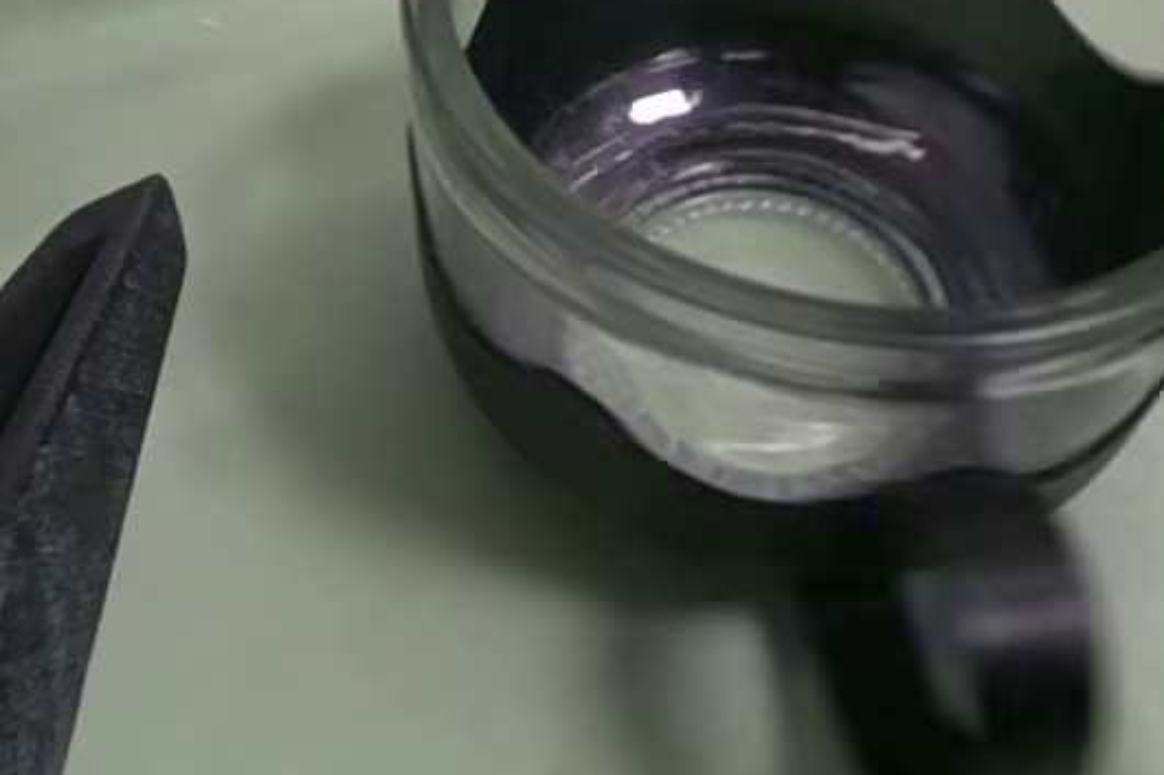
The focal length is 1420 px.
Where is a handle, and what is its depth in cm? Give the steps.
Location: (954, 644)
Edges: (832, 703), (1088, 605)
Size in pixels = √((1088 − 832)² + (703 − 605)²) = 274 px
Physical size ≈ 2.5 cm
Depth = focal length × physical size / size in pixels = 1420 × 2.5 / 274 = 13.0 cm
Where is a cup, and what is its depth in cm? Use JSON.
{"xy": [855, 45], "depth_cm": 15.5}
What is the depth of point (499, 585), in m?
0.140
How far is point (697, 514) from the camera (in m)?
0.120
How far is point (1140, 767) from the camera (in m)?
0.134
